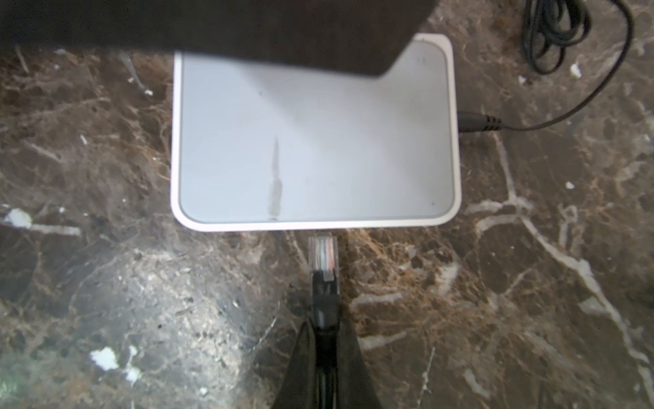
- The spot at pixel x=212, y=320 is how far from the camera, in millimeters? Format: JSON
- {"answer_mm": 96}
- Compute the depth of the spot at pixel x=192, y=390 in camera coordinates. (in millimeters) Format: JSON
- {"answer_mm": 94}
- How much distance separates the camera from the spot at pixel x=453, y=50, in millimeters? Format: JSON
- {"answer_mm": 114}
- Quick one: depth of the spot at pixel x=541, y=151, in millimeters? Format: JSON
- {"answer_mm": 114}
